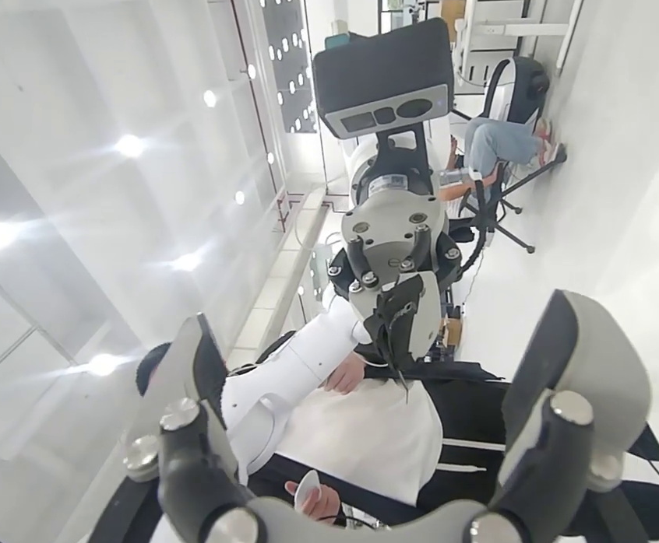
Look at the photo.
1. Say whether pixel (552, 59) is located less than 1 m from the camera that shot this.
No
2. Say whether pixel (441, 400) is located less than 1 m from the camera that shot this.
Yes
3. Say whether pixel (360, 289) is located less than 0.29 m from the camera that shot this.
Yes
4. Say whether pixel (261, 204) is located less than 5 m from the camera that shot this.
No
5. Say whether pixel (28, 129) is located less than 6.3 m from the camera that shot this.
Yes
